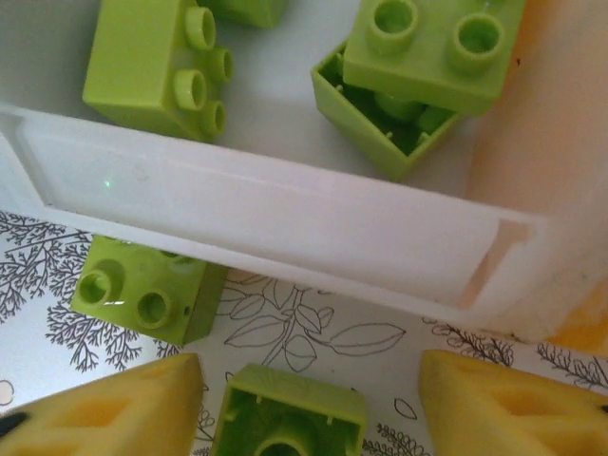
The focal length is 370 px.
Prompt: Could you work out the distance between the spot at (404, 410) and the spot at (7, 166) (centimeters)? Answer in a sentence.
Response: The distance is about 10.9 cm.

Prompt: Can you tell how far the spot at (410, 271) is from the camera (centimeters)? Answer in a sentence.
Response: I'd say 6.8 cm.

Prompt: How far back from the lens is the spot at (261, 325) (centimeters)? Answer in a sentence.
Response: The camera is 10.6 cm from the spot at (261, 325).

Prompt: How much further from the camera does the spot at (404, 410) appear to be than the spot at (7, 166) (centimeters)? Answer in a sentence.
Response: I'd say 2.4 cm.

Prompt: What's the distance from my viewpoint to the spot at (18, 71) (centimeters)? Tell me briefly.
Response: Looks like 7.3 cm.

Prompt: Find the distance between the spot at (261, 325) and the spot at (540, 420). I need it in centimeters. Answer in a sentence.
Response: My estimate is 6.9 cm.

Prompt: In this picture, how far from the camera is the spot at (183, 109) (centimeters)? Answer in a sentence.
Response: The camera is 8.8 cm from the spot at (183, 109).

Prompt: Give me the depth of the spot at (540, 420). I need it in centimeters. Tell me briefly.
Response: Depth: 5.9 cm.

